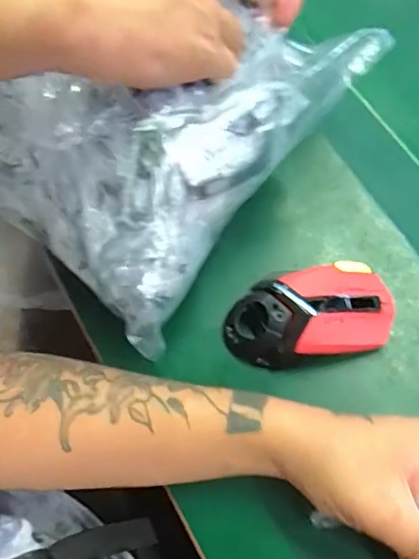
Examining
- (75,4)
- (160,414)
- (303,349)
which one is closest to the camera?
(75,4)

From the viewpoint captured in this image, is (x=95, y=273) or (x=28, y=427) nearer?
(x=28, y=427)

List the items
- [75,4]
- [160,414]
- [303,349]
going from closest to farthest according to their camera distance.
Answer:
1. [75,4]
2. [160,414]
3. [303,349]

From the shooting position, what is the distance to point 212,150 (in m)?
0.347

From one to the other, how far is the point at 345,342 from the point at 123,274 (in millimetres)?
155

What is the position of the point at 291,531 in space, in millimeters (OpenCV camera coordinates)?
(54, 166, 329)

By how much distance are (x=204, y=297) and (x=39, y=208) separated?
0.436 ft

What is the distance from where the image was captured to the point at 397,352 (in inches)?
14.65

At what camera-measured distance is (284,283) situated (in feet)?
1.215

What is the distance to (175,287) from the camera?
1.181 feet

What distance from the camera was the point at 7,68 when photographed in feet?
0.918

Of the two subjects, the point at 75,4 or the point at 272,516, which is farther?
the point at 272,516

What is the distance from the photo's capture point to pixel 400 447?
27.4 cm

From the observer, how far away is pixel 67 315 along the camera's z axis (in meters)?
0.608

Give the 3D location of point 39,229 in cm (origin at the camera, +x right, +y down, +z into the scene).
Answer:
(-12.6, -3.5, 41.1)

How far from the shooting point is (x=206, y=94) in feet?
1.141

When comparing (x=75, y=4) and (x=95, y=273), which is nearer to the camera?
(x=75, y=4)

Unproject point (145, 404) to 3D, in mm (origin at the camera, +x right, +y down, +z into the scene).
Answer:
(-40, 79, 328)

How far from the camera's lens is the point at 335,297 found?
0.363 meters

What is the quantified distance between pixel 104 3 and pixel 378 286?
0.239 m

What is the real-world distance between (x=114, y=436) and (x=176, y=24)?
0.783 feet

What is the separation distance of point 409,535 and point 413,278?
0.627ft

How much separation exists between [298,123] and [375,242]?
0.107 metres
